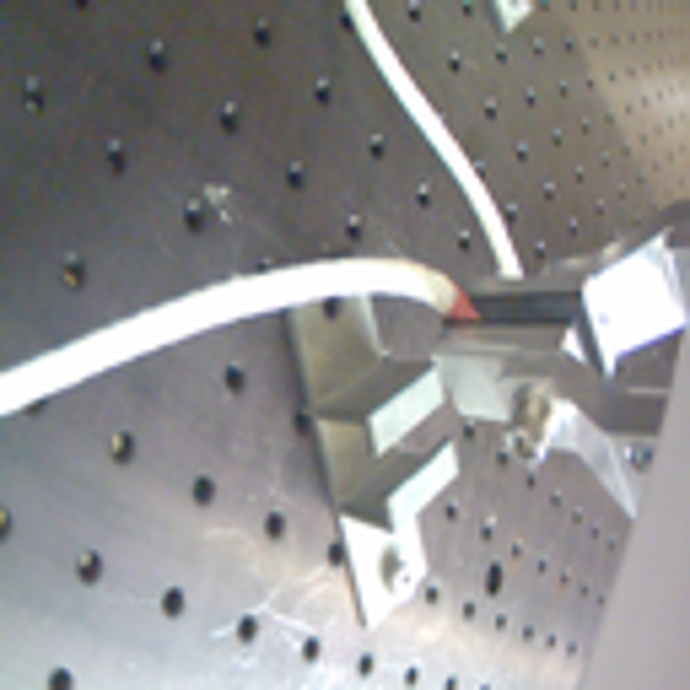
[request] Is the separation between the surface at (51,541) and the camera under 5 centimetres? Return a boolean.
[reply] false
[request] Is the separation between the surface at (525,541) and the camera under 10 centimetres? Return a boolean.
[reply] false
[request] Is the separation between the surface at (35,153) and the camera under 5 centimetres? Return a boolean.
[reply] false
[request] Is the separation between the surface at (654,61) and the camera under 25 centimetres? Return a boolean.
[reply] false
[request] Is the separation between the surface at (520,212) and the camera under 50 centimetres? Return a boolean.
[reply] true
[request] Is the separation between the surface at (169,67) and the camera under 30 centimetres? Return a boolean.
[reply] true
